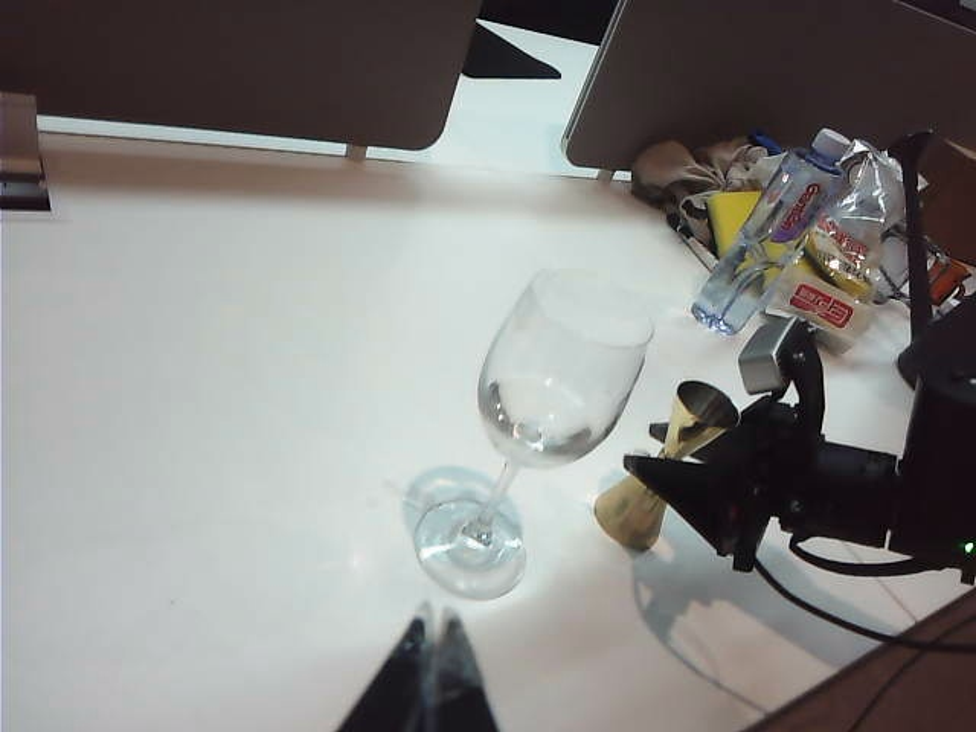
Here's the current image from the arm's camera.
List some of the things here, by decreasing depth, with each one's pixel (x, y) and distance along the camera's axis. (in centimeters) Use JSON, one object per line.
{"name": "dark desk divider panel", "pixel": [691, 72], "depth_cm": 94.4}
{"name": "yellow package", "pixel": [726, 211], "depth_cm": 92.0}
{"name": "clear plastic snack bag", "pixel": [844, 241], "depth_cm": 88.7}
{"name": "clear plastic water bottle", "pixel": [740, 284], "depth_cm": 76.8}
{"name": "dark desk divider panel", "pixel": [359, 72], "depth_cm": 73.9}
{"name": "clear wine glass", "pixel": [558, 374], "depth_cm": 32.1}

